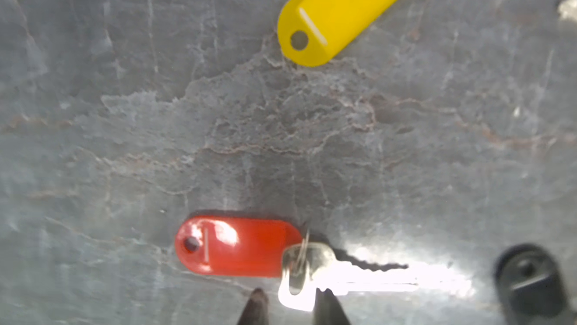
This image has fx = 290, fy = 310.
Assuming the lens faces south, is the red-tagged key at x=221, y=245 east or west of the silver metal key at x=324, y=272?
east
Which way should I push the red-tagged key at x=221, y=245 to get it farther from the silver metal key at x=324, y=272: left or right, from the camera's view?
left
